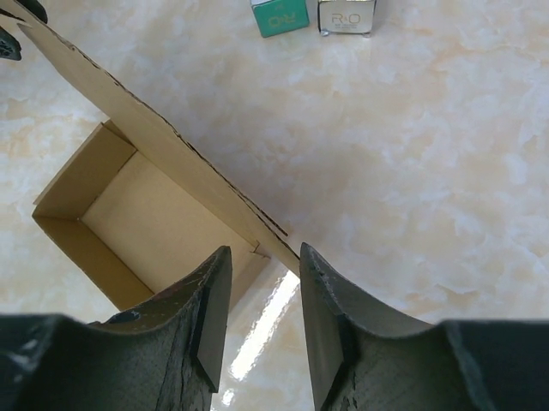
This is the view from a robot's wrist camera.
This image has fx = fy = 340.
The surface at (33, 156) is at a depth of 14.3 inches.
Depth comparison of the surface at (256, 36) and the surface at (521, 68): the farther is the surface at (256, 36).
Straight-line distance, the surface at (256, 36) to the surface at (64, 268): 11.6 inches.
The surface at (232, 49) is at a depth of 13.3 inches.
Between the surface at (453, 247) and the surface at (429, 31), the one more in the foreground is the surface at (453, 247).
